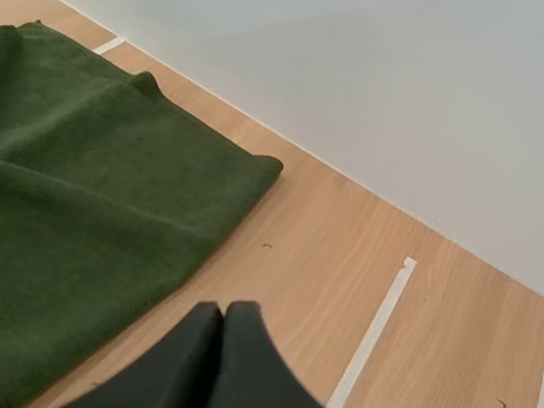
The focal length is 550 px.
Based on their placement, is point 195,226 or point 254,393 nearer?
point 254,393

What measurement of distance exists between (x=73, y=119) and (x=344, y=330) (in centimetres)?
34.9

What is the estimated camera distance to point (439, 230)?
604mm

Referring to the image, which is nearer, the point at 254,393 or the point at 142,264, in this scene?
the point at 254,393

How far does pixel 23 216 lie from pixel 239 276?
197mm

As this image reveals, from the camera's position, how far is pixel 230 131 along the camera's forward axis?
2.069 feet

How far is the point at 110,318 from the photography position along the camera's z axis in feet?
1.456

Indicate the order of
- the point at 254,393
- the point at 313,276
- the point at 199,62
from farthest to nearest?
the point at 199,62, the point at 313,276, the point at 254,393

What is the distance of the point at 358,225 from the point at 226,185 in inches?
5.75

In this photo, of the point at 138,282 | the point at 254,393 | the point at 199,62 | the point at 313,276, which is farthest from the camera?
the point at 199,62

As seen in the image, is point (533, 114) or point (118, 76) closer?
point (533, 114)

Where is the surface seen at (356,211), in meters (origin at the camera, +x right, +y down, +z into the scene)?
(0.093, 0.007, 0.596)

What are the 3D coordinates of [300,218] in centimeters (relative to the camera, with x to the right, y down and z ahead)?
(3.0, 1.4, 57.0)

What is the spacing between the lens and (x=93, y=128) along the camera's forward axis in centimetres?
57.4

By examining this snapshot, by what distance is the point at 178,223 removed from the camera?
52.2 cm

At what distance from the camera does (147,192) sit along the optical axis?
21.18 inches

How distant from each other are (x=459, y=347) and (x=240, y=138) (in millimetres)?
320

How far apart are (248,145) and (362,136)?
0.130 m

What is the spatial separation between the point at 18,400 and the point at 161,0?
17.43 inches

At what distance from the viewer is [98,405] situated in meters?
0.069

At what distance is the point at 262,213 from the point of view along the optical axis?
1.836ft

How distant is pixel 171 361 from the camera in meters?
0.085

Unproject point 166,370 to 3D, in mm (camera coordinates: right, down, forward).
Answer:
(-15, 24, 81)
